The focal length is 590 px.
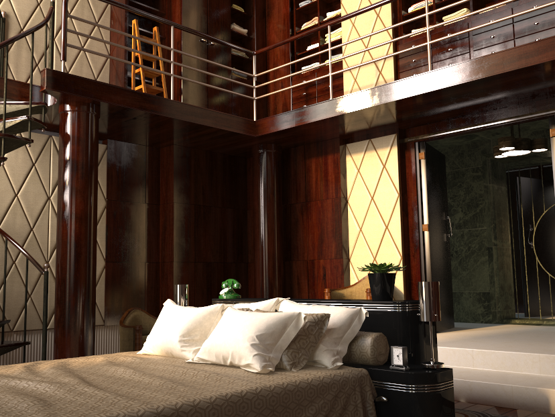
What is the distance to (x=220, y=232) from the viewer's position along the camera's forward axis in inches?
257

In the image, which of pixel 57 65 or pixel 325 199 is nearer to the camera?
pixel 57 65

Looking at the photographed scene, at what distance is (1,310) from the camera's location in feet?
16.3

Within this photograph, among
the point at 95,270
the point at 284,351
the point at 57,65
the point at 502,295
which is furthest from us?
the point at 502,295

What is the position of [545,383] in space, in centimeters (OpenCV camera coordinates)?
(160, 105, 361)

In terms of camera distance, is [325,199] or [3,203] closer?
[3,203]

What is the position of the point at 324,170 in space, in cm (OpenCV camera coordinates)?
(48, -39, 612)

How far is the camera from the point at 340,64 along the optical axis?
248 inches

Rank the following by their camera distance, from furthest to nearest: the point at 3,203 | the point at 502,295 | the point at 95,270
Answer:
1. the point at 502,295
2. the point at 3,203
3. the point at 95,270

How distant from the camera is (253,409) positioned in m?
2.17

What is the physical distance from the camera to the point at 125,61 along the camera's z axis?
4927 mm

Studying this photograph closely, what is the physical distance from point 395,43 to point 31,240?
388 cm

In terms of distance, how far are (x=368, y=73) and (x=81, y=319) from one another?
11.7 feet

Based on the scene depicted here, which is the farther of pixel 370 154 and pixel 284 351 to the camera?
pixel 370 154

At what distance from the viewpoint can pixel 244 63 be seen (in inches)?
277

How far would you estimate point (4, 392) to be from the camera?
2.14 metres

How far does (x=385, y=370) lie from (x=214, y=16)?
4889mm

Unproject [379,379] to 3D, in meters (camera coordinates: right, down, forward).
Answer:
(0.46, 0.78, 2.74)

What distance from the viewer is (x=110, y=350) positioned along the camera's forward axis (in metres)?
5.71

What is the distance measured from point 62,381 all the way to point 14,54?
389cm

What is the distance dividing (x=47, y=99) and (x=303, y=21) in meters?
3.37

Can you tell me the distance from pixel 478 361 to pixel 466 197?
2.99 meters

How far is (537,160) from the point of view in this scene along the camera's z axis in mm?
6668
